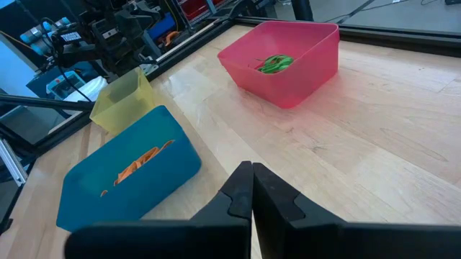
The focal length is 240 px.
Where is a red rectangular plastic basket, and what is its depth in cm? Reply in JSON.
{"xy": [306, 40], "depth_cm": 38.5}
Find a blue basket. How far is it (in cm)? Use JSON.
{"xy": [130, 198], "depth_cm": 28.5}
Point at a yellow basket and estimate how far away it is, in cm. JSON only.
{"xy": [124, 103], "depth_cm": 49.8}
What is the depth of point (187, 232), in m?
0.035
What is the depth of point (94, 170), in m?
0.372
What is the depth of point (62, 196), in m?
0.296
